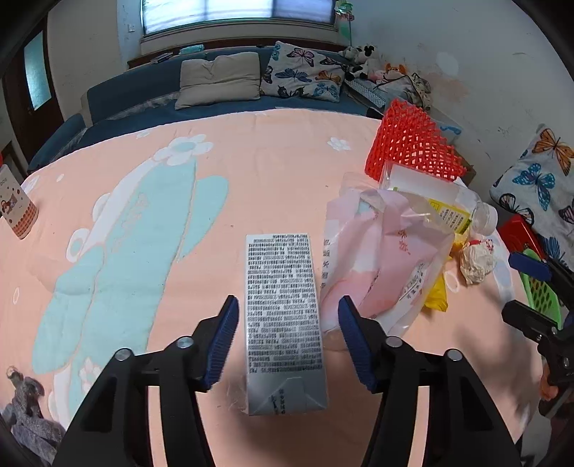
Let me know the depth of the silver carton. Answer in centimeters. Digits only. Don't guess: give "NOT_FOUND" if it isn't shown. 10.8
